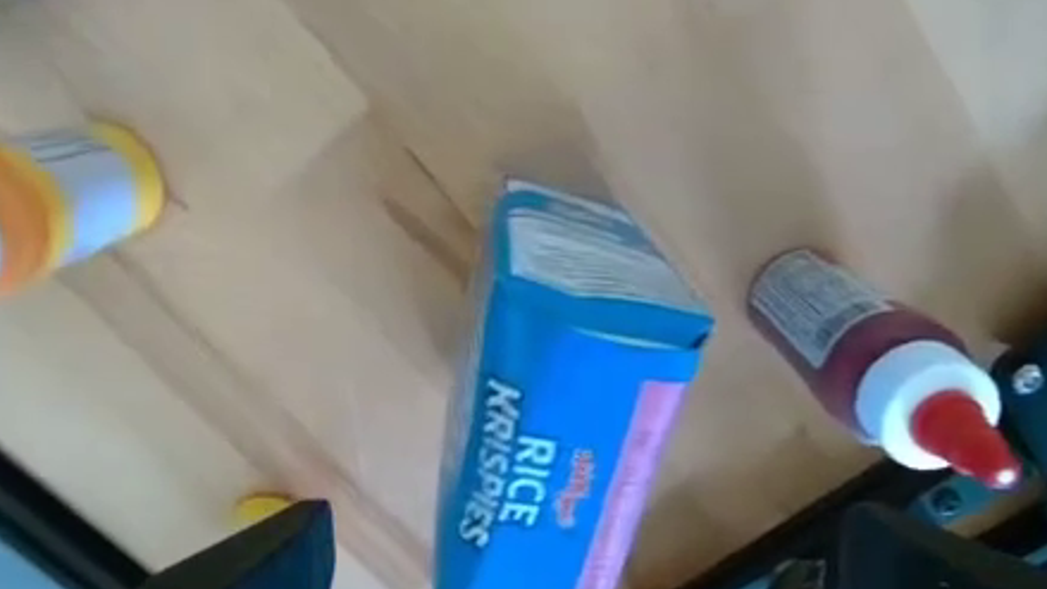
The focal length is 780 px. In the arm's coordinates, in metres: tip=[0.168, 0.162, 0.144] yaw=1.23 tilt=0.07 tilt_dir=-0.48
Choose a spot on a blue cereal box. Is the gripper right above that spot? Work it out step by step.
Blue cereal box: at (592, 323)
Where the gripper would land: (585, 436)
Gap right in the image ≈ 0.001 m
Gap up in the image ≈ 0.019 m
Image right, in the arm's axes = (cos(yaw), sin(yaw)) = (cos(1.23), sin(1.23)) = (0.334, 0.942)
Image up, in the arm's axes = (-sin(yaw), cos(yaw)) = (-0.942, 0.334)
Move = gap right * image right + gap up * image up = 0.001 * (0.334, 0.942) + 0.019 * (-0.942, 0.334) = (-0.018, 0.007) m
Goal = tip + move = (0.168, 0.162) + (-0.018, 0.007) = (0.150, 0.169) m
Distance to move = sqrt((-0.018)^2 + 0.007^2) = 0.019 m
Lined up (within 0.02 m)? 0.019 < 0.02, so yes
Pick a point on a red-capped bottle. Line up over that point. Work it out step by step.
Red-capped bottle: at (886, 366)
Where the gripper would land: (585, 436)
Gap right in the image ≈ 0.073 m
Gap up in the image ≈ -0.006 m, after correcting for the viewing angle (in raw pixels, the point is above the landing spot)
Image right, in the arm's axes = (cos(yaw), sin(yaw)) = (cos(1.23), sin(1.23)) = (0.334, 0.942)
Image up, in the arm's axes = (-sin(yaw), cos(yaw)) = (-0.942, 0.334)
Move = gap right * image right + gap up * image up = 0.073 * (0.334, 0.942) + (-0.006) * (-0.942, 0.334) = (0.030, 0.067) m
Goal = tip + move = (0.168, 0.162) + (0.030, 0.067) = (0.198, 0.229) m
Distance to move = sqrt(0.030^2 + 0.067^2) = 0.073 m
Already lined up (within 0.02 m)? 0.073 >= 0.02, so no
